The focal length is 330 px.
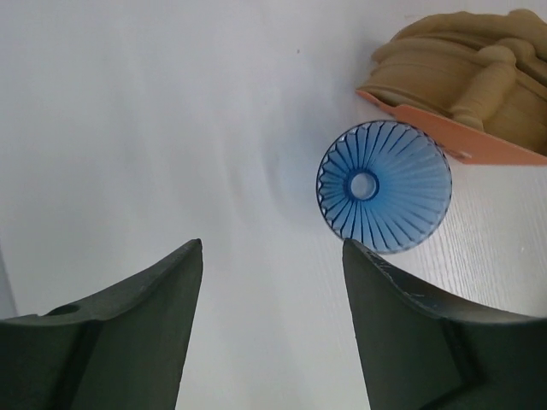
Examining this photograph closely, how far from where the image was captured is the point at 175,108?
0.316 m

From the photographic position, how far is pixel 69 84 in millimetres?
320

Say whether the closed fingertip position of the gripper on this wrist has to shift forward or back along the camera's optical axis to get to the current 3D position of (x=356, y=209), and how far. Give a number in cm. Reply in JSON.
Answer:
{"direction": "forward", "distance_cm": 13.8}

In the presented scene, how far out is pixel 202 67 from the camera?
313mm

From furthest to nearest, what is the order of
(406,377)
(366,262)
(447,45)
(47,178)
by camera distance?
1. (47,178)
2. (447,45)
3. (366,262)
4. (406,377)

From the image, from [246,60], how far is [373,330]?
278 millimetres

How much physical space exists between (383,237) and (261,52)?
0.658ft

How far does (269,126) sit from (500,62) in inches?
7.17

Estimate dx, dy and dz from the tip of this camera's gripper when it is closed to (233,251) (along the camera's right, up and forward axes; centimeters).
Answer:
(-3.9, -2.4, 17.1)

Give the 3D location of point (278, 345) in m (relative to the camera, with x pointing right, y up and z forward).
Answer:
(0.002, -0.133, 0.322)

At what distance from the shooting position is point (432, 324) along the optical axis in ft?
0.215

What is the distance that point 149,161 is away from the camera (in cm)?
32.0

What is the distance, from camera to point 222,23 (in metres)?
0.310

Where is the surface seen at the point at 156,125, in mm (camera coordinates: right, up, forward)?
(-114, 79, 318)

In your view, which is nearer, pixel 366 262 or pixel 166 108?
pixel 366 262

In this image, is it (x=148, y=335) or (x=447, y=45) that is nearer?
(x=148, y=335)

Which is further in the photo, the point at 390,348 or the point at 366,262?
the point at 366,262

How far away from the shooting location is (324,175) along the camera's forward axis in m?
0.243

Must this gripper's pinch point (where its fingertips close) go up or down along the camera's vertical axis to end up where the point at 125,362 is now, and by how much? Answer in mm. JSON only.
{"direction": "down", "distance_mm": 17}

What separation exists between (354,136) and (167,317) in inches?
7.36

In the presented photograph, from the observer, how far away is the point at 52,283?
33.0 cm

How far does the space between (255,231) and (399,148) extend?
14.7 cm

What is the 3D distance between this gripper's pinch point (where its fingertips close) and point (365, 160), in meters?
0.167

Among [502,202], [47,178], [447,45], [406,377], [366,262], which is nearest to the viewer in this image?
[406,377]

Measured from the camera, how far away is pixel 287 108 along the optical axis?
31.2cm

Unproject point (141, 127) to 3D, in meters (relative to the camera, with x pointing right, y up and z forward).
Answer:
(-0.130, 0.077, 0.319)

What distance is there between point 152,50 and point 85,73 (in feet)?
0.226
